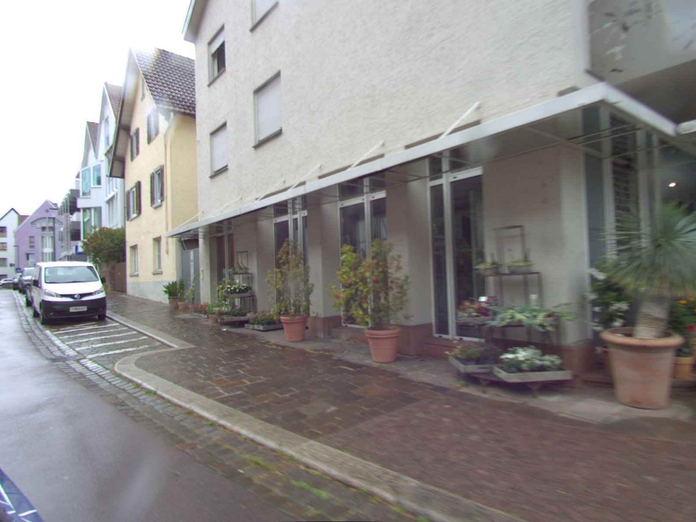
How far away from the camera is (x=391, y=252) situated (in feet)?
20.7

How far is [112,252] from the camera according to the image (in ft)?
86.9

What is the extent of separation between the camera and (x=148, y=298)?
1934cm

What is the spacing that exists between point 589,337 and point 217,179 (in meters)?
10.9

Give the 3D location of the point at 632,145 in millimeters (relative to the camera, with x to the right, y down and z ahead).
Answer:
(4014, -1596, 6248)

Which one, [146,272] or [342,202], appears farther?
[146,272]

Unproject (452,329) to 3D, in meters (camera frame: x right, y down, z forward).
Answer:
(1.51, 0.98, 6.37)

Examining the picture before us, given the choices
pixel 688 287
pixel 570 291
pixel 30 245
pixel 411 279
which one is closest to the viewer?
pixel 688 287

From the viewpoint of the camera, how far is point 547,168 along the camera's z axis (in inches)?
194

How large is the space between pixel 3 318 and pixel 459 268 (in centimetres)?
1657

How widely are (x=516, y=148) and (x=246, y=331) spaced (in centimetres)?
699

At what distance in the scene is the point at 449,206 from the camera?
6.46m

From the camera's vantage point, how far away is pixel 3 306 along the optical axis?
20201 mm

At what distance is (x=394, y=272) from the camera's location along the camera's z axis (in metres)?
6.54

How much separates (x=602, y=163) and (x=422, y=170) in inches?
94.9

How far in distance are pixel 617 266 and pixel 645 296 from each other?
0.45 metres

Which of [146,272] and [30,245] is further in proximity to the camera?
[30,245]

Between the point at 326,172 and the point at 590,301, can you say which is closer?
the point at 590,301

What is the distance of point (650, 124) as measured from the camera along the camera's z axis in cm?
432

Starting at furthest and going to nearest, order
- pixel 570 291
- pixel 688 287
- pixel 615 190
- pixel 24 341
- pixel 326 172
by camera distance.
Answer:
pixel 24 341 → pixel 326 172 → pixel 615 190 → pixel 570 291 → pixel 688 287

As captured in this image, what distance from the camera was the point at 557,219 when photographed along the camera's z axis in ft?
15.9

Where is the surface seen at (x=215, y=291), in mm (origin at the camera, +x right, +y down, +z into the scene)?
(-4202, 945, 13555)

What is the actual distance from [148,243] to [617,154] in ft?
61.2
